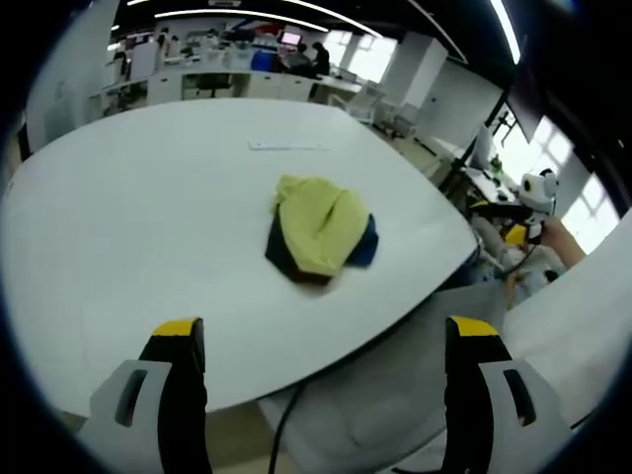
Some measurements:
Query: depth from camera for pixel (352, 69)
Answer in m. Tell me briefly.
Result: The image puts pixel (352, 69) at a depth of 4.67 metres.
Query: Could you estimate how far pixel (410, 62) is from the camera? Answer in m. Tell me briefly.
Result: Pixel (410, 62) has a depth from the camera of 2.95 metres.
Query: Need depth of pixel (178, 83) from the camera. Answer in m. Tell me briefly.
Result: Pixel (178, 83) appears at a camera distance of 1.32 metres.
Query: So how far away from us is pixel (288, 222) in this picture? Answer in m. Answer in a sentence.
Result: In this image, the depth of pixel (288, 222) is roughly 0.36 metres.
